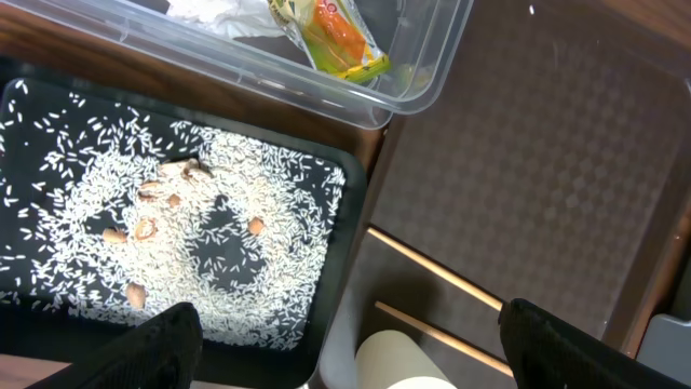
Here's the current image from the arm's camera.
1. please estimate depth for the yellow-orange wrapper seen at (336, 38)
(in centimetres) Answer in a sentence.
The yellow-orange wrapper seen at (336, 38) is at a depth of 26.0 centimeters.
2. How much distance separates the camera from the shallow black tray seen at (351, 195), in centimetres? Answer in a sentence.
Seen from the camera, the shallow black tray seen at (351, 195) lies at a depth of 29.1 centimeters.
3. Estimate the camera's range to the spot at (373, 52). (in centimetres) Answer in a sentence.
The camera sees the spot at (373, 52) at a depth of 26.4 centimeters.
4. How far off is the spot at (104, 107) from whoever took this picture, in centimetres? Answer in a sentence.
The range from the camera to the spot at (104, 107) is 25.3 centimeters.
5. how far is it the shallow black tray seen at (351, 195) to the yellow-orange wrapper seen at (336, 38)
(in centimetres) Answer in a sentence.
Measured in 3D, the distance from the shallow black tray seen at (351, 195) to the yellow-orange wrapper seen at (336, 38) is 12.1 centimeters.
